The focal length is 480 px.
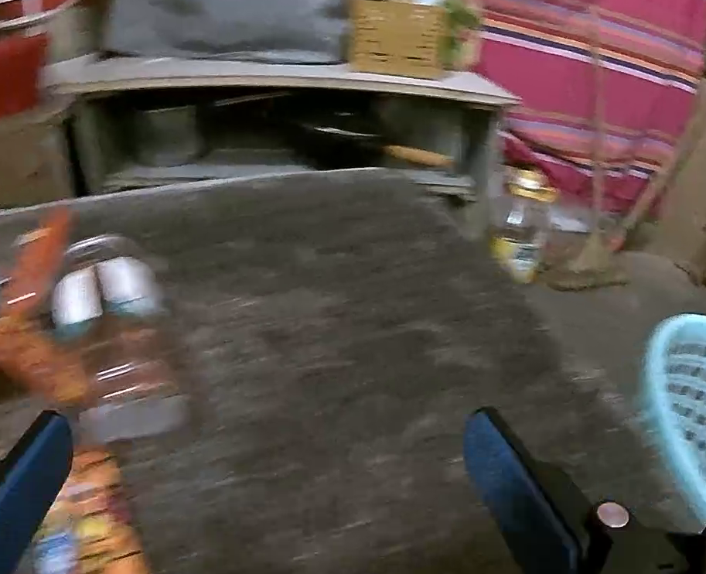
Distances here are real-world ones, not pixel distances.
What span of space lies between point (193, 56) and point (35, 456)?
86.6cm

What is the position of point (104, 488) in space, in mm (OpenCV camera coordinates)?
(-111, 95, 185)

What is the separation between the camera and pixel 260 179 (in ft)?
1.54

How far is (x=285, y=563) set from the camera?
0.603 feet

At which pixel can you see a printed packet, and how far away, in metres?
[104,548], 0.159 metres

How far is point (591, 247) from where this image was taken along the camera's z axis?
1.34 meters

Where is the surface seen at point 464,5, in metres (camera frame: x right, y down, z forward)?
(0.261, -0.587, 0.870)

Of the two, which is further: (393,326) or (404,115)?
(404,115)

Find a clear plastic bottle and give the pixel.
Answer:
(127, 339)

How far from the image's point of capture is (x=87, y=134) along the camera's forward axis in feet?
2.27

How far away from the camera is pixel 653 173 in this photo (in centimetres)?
138.4

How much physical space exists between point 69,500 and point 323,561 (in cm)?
11.7

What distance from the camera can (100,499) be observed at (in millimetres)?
179

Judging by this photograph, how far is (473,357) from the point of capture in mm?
303

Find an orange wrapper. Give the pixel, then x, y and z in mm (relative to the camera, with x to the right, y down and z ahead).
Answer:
(18,346), at (-179, 34, 211)

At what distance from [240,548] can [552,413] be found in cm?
19.3

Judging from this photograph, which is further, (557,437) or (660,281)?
(660,281)

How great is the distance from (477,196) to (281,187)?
1.760 feet

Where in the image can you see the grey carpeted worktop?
[343,331]

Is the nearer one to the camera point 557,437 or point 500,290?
point 557,437

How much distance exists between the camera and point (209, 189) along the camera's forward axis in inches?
17.29
